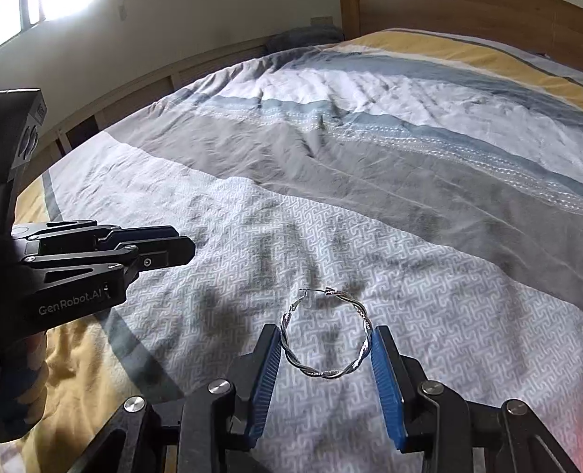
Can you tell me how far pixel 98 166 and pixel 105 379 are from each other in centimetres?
43.5

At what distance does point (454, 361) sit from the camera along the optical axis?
0.431ft

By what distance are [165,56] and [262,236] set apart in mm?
1476

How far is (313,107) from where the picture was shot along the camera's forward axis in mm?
464

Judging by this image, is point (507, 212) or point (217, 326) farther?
point (507, 212)

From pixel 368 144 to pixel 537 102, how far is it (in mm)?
617

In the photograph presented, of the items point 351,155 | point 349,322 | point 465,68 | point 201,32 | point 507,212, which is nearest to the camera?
point 349,322

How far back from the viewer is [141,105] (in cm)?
121.2

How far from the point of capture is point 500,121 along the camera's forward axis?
0.388 m

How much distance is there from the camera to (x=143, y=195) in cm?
32.8

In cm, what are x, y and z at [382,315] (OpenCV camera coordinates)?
(5.4, 4.8, 16.3)

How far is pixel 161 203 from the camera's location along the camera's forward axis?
1.001ft

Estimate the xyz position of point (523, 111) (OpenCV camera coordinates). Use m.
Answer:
(0.492, -0.293, 0.433)

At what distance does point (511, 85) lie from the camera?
60.0 centimetres

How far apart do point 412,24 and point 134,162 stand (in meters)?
1.540

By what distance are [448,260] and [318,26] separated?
1.924 metres

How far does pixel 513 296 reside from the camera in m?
0.147

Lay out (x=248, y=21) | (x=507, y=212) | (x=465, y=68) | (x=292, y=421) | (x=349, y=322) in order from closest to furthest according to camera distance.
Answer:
(x=292, y=421)
(x=349, y=322)
(x=507, y=212)
(x=465, y=68)
(x=248, y=21)

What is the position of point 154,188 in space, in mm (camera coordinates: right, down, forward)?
(-175, -63, 336)

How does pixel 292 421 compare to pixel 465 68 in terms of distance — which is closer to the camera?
pixel 292 421

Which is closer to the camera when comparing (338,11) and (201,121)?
(201,121)

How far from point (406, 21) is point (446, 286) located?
1649mm

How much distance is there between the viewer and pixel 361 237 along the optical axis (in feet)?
0.687
